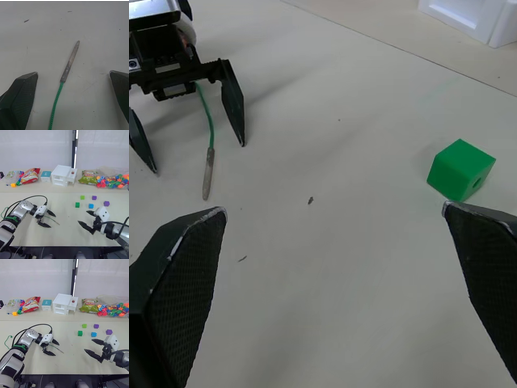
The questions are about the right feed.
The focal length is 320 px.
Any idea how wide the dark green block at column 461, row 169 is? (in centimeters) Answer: 4.0 cm
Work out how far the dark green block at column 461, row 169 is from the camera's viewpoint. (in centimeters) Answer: 21.5 cm
